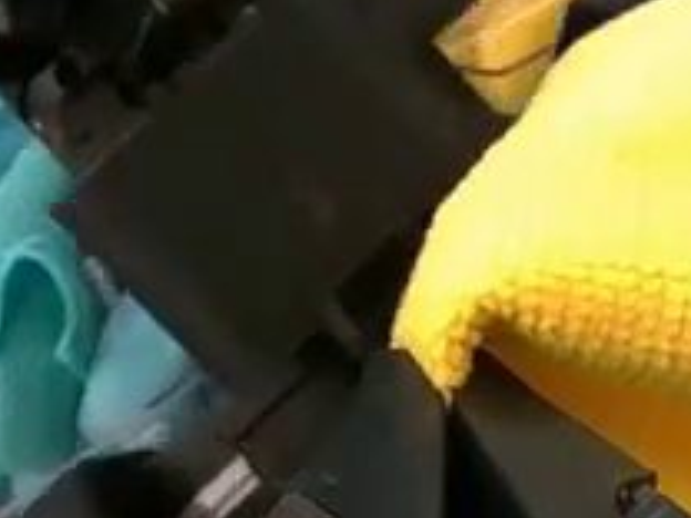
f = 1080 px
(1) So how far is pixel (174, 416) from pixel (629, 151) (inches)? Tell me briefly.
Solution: From pixel (174, 416) to pixel (629, 151) it is 9.7 in.
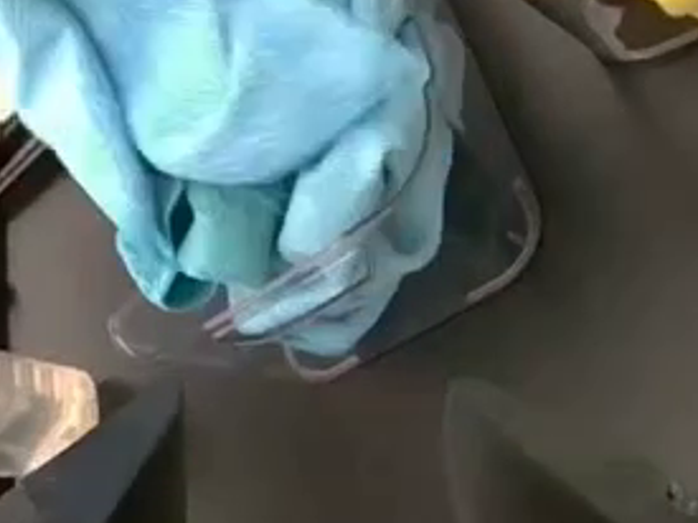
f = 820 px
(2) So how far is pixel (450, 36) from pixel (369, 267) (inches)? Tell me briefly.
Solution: From pixel (450, 36) to pixel (369, 267) it is 5.5 in.
